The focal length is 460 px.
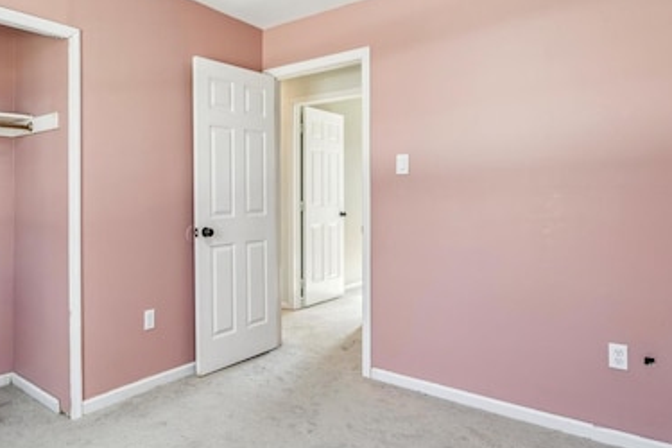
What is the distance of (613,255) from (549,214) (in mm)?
319

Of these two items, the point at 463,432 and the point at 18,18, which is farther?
the point at 463,432

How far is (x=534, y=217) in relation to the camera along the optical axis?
262cm

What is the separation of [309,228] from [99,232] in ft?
8.25

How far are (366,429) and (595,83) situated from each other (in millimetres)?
2027

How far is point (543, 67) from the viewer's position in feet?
8.32

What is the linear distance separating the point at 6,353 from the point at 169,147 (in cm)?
167

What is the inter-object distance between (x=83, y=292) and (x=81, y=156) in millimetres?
727

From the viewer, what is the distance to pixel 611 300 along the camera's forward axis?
2.49m

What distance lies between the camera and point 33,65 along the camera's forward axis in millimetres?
2432

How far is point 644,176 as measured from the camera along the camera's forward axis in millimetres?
2386

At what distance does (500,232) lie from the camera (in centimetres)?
270

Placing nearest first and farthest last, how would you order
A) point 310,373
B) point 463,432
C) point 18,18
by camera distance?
point 18,18
point 463,432
point 310,373

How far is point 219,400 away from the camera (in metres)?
2.64

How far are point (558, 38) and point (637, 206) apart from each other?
0.89 metres

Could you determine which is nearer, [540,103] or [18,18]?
[18,18]

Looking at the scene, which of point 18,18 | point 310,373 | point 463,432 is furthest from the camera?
point 310,373

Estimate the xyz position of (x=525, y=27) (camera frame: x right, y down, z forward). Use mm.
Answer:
(953, -1034, 2562)

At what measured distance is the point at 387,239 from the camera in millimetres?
3015

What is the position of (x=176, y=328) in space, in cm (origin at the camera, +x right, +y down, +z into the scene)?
(-104, 67, 286)

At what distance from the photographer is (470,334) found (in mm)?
2824

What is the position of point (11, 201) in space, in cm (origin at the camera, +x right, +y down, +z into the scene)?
(-207, -14, 260)

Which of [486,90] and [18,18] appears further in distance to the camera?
[486,90]
